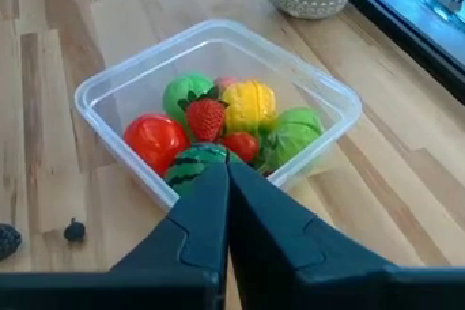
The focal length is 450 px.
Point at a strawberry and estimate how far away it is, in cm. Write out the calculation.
Position in the image: (203, 108)
Opposite edges: (199, 95), (217, 136)
Span in the image = √((217 - 199)² + (136 - 95)²) = 45 px
Real span ≈ 3.7 cm
Depth = focal length · real span / span in the image = 450 · 3.7 / 45 = 37.0 cm
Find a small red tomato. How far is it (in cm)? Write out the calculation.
Position in the image: (239, 142)
Opposite edges: (230, 133), (255, 155)
Span in the image = √((255 - 230)² + (155 - 133)²) = 33 px
Real span ≈ 2.5 cm
Depth = focal length · real span / span in the image = 450 · 2.5 / 33 = 34.1 cm
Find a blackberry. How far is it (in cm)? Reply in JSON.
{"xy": [4, 238], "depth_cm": 31.7}
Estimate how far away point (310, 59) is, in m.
0.482
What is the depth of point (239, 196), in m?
0.086
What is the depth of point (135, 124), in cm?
35.1
